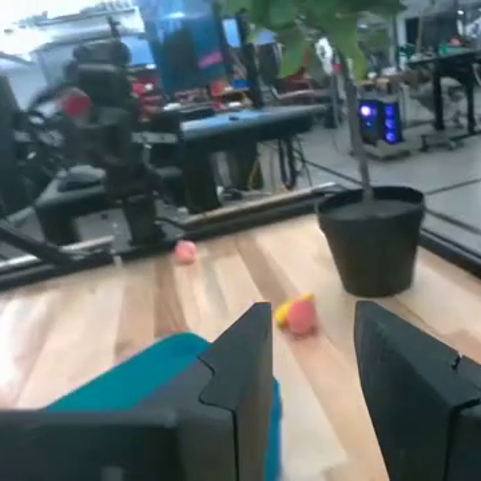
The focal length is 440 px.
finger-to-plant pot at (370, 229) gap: 34.5 cm
